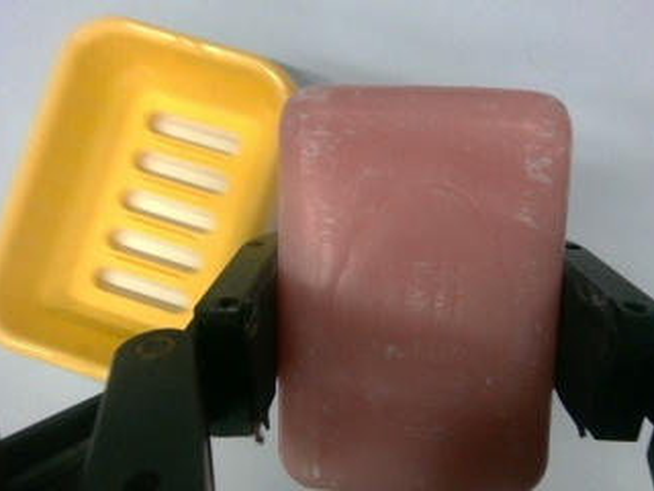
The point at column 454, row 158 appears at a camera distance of 6.4cm.
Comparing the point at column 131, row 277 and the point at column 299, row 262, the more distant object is the point at column 131, row 277.
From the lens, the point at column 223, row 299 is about 7.0cm away.
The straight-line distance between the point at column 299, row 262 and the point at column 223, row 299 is 1.3cm.
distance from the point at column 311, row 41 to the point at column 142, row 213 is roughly 10.6cm
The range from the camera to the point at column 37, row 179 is 17.6cm.
